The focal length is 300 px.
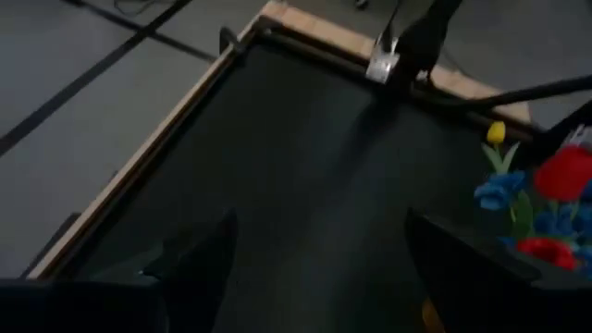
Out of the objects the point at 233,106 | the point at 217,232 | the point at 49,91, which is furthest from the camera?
the point at 49,91

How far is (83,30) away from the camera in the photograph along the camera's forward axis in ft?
6.163

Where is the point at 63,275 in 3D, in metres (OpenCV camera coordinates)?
(-0.313, 0.141, 0.395)

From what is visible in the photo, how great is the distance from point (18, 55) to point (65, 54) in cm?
21.8

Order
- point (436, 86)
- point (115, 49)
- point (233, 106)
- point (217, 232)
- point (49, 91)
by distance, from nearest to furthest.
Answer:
point (217, 232) → point (233, 106) → point (436, 86) → point (49, 91) → point (115, 49)

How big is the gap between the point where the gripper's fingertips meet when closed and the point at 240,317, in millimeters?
371

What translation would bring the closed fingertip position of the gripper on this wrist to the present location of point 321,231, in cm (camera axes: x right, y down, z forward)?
(3.0, 8.6, 39.7)

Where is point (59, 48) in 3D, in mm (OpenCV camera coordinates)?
(-1415, -717, 1760)

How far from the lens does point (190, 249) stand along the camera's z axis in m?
0.071

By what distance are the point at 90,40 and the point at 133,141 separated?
868mm

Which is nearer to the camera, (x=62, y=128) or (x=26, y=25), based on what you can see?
(x=62, y=128)

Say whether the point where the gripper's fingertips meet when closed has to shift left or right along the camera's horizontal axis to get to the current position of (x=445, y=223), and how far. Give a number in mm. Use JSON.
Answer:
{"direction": "right", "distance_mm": 33}

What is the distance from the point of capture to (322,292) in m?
0.453

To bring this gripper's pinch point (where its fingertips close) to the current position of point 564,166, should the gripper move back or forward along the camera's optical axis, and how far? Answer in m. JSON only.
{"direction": "forward", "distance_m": 0.123}

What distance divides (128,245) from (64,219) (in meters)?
1.121

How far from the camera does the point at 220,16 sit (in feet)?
7.295

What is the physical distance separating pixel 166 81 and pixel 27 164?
0.796 m

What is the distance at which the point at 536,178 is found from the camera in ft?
0.816

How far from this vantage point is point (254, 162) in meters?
0.556

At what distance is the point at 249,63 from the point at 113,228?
1.467ft

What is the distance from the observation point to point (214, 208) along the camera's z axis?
1.620ft

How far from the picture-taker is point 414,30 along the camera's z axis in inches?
24.37

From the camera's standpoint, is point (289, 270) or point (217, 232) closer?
point (217, 232)

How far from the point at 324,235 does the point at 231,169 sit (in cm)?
20.0

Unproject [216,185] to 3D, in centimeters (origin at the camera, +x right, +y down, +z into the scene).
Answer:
(-13.9, 2.8, 51.6)

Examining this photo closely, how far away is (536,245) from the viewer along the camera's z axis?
199mm

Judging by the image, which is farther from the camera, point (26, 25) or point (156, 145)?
point (26, 25)
